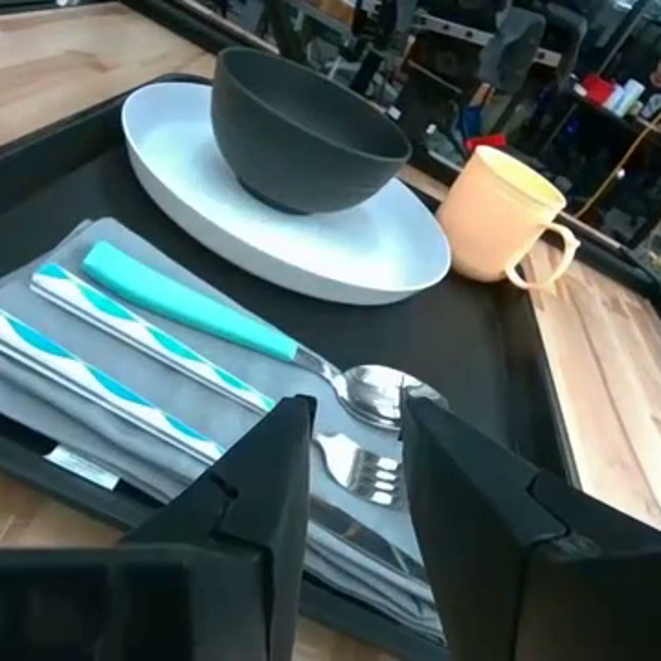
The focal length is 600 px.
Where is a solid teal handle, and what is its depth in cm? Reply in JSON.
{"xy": [134, 281], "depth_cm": 29.4}
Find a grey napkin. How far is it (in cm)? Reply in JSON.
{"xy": [145, 461], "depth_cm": 23.3}
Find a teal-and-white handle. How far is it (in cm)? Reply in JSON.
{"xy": [56, 283], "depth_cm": 27.1}
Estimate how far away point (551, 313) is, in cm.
55.0
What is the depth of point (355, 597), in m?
0.23
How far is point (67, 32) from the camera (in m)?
0.54
